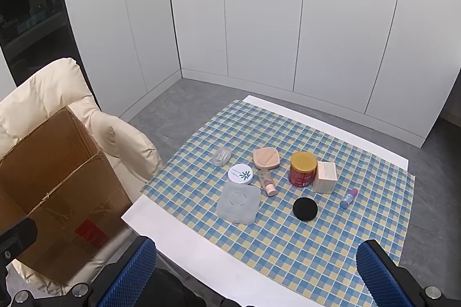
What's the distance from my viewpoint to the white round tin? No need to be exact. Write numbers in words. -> Fifty-four centimetres
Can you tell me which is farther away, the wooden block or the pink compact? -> The pink compact
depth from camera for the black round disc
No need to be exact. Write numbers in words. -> Forty-nine centimetres
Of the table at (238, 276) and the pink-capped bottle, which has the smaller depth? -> The table
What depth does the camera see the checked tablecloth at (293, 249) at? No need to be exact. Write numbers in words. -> Forty-four centimetres
